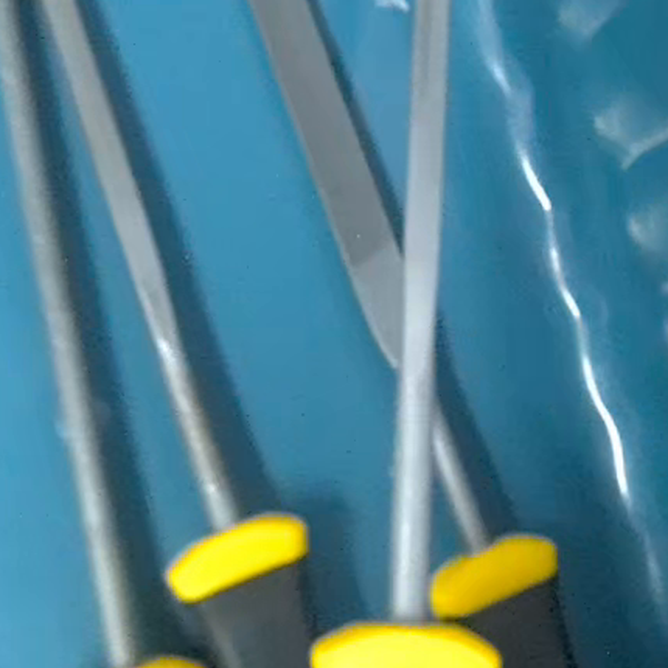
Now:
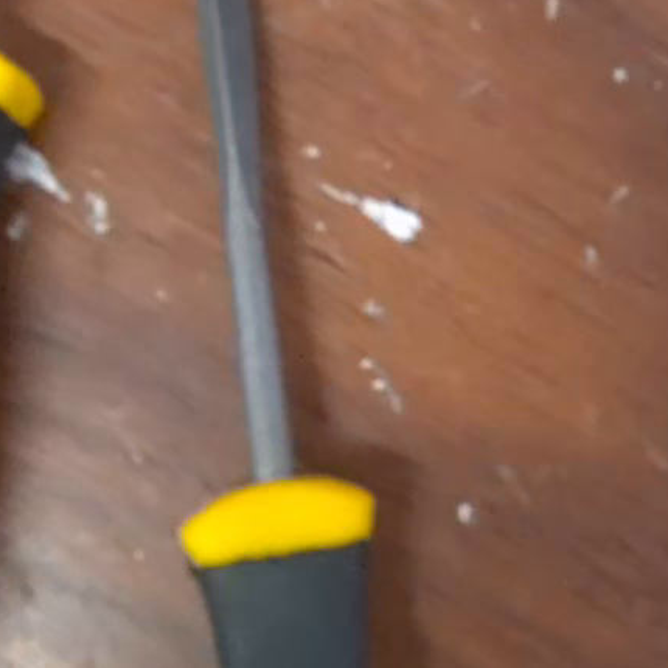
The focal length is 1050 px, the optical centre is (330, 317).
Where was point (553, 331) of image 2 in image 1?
out of view
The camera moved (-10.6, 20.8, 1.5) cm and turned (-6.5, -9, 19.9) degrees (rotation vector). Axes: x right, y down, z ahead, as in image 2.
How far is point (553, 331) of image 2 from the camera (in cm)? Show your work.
Same point in image 1: out of view, so can't triangulate
Depth by eye ≈ 10.6 cm
